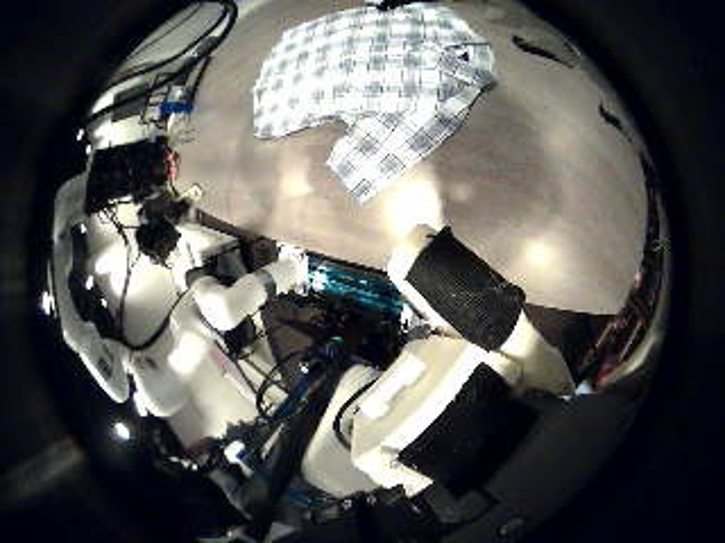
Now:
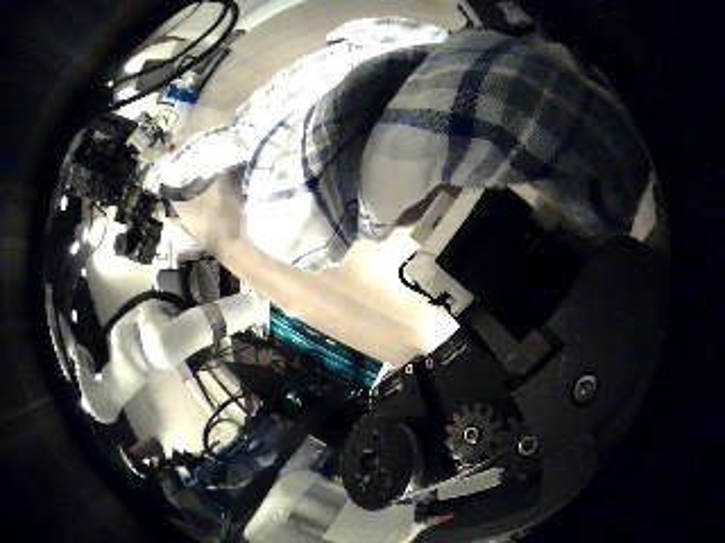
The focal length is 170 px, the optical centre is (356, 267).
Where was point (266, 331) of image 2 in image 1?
[306, 288]
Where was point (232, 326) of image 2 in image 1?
[279, 284]
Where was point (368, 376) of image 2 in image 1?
[397, 306]
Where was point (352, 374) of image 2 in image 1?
[383, 306]
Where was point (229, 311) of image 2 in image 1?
[275, 271]
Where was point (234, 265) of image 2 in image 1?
[276, 232]
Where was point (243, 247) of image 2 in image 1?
[283, 215]
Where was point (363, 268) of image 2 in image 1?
[382, 206]
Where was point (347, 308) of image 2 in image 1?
[375, 239]
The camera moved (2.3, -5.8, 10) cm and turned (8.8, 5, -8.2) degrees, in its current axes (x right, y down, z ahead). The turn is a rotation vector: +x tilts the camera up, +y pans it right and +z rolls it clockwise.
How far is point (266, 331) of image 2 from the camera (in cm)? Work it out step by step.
Match in image 1: (306, 288)
Lens distortion: too large to triangulate
Depth ≈ 44.4 cm
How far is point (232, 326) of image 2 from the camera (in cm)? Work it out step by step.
Match in image 1: (279, 284)
Lens distortion: too large to triangulate
Depth ≈ 33.9 cm
